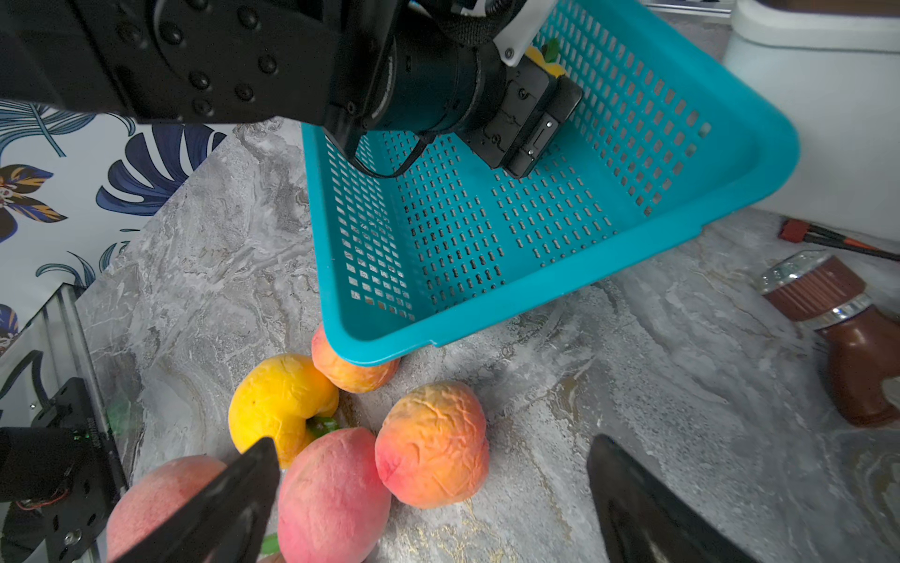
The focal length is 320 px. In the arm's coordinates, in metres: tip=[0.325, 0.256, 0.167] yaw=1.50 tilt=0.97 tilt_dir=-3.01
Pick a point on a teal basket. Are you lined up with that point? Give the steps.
Teal basket: at (448, 247)
Going straight down, the gripper lands at: (490, 452)
Error right in the image ≈ -0.033 m
Error up in the image ≈ 0.163 m
Image right, in the arm's axes = (cos(yaw), sin(yaw)) = (cos(1.50), sin(1.50)) = (0.071, 0.997)
Image up, in the arm's axes = (-sin(yaw), cos(yaw)) = (-0.997, 0.071)
Move = error right · image right + error up · image up = -0.033 · (0.071, 0.997) + 0.163 · (-0.997, 0.071) = (-0.165, -0.021) m
Goal = tip + move = (0.325, 0.256) + (-0.165, -0.021) = (0.160, 0.235) m
Distance to move = √((-0.165)² + (-0.021)²) = 0.166 m
Lined up (within 0.02 m)? 0.166 ≥ 0.02, so no
